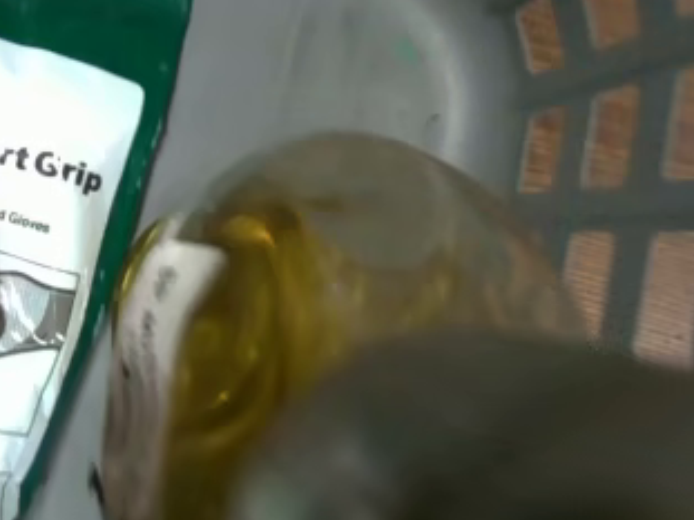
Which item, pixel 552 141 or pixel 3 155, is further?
pixel 552 141

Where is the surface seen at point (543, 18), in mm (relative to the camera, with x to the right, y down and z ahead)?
(46, -58, 178)

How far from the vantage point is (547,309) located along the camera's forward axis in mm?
167

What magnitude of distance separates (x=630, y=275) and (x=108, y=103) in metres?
0.12

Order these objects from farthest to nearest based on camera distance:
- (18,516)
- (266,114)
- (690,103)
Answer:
(266,114) → (18,516) → (690,103)

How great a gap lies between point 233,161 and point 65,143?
0.04 m

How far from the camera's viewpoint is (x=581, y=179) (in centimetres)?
16.9

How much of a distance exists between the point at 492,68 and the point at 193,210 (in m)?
0.09

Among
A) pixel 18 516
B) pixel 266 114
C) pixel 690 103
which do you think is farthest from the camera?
pixel 266 114

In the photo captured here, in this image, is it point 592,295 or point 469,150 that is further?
point 469,150

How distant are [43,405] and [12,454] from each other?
12 mm

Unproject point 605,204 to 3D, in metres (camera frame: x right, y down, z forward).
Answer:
(0.055, -0.012, 0.161)

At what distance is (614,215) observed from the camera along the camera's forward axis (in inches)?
6.23

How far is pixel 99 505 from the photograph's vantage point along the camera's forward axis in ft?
0.57

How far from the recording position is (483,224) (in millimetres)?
182

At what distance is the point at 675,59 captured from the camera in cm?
14.7

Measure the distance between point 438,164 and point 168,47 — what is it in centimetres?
7.6

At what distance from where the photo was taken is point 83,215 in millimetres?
161

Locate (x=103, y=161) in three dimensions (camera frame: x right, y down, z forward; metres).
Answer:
(-0.057, -0.023, 0.163)

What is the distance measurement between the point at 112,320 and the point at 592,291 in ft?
0.36

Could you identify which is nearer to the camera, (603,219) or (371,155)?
(603,219)

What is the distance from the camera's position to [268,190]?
18.0 cm

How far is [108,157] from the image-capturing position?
16.4 centimetres
